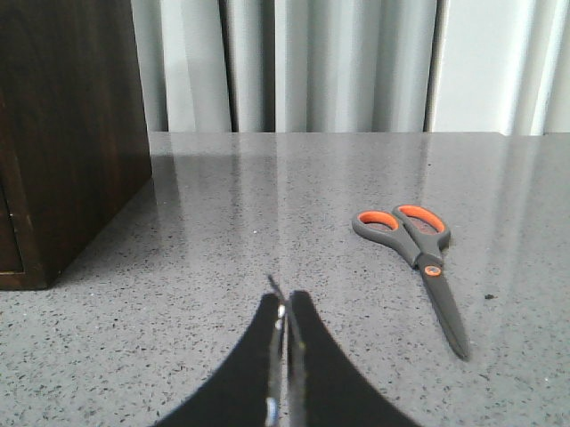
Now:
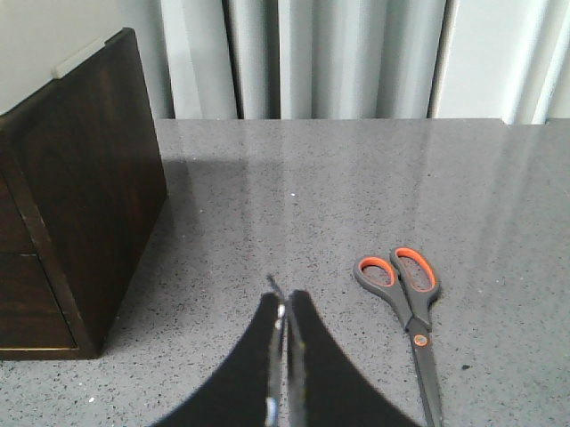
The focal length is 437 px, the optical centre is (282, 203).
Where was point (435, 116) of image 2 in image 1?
[432, 130]
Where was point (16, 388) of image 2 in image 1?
out of view
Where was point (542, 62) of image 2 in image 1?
[534, 72]
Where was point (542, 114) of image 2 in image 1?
[539, 127]
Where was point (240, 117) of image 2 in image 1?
[235, 131]
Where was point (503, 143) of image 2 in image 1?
[504, 146]
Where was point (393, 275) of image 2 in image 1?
[396, 223]
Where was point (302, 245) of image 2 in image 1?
[295, 209]
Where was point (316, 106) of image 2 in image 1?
[311, 123]
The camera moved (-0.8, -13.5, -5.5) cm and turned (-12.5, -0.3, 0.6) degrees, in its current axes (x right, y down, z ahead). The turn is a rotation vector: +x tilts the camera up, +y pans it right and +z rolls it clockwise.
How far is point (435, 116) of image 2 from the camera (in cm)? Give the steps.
Same point in image 1: (432, 130)
Lens distortion: small
With the camera's turn undone = (432, 130) rotated by (12.5, 0.3, -0.6) degrees = (443, 25)
Shift in y = 25 − 116 = -91 px
Pixels from centre = 25 − 203 = -178 px
Depth = (focal length × move down − pixels from centre × move ahead) ÷ shift = (437 × (-13.5) − (-178) × (-5.5)) ÷ (-91) = (-5899.5 − 979) ÷ (-91) = -6878.5 ÷ (-91) = 75.6 cm
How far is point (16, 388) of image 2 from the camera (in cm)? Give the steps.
Same point in image 1: out of view, so can't triangulate
Depth ≈ 34.4 cm
